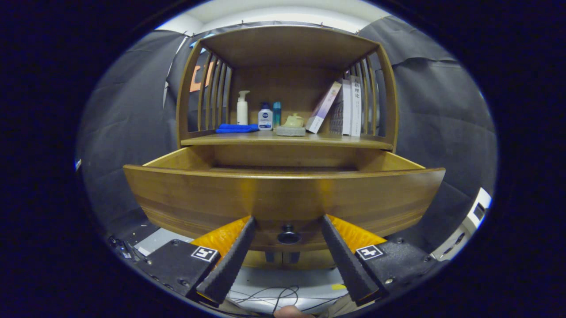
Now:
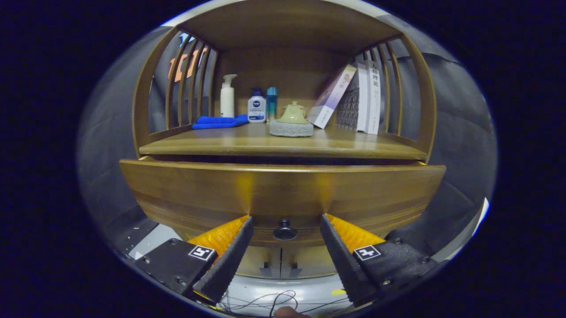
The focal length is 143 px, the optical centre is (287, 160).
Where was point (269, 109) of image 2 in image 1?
[275, 119]
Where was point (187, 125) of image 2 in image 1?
[212, 129]
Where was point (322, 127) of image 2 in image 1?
[314, 132]
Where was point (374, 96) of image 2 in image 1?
[356, 106]
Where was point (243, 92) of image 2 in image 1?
[254, 105]
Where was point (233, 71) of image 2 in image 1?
[246, 87]
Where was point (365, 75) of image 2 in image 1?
[348, 89]
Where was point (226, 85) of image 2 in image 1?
[241, 99]
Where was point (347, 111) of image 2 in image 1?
[336, 120]
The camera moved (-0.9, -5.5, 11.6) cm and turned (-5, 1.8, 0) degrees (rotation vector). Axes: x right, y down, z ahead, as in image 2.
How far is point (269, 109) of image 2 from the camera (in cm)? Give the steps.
Same point in image 1: (275, 119)
Lens distortion: too large to triangulate
Depth by eye ~ 44.0 cm
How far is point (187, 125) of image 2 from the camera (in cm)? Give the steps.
Same point in image 1: (212, 129)
Lens distortion: too large to triangulate
Depth by eye ~ 30.0 cm
